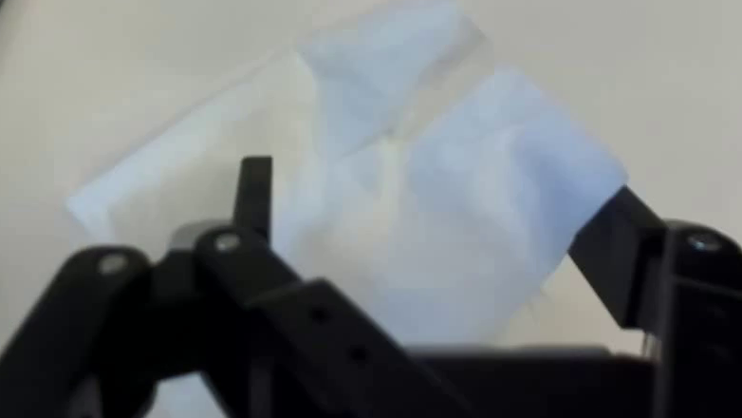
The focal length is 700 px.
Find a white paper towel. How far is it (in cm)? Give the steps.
Position in the image: (444, 180)
Edges: (233, 86), (490, 334)
Size in pixels = √((490 − 233)² + (334 − 86)²) = 357 px
Actual size ≈ 9.8 cm
Depth = focal length × actual size ÷ size in pixels = 700 × 9.8 ÷ 357 = 19.2 cm
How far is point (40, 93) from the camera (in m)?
0.174
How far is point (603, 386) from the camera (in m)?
0.089
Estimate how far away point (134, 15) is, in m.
0.176
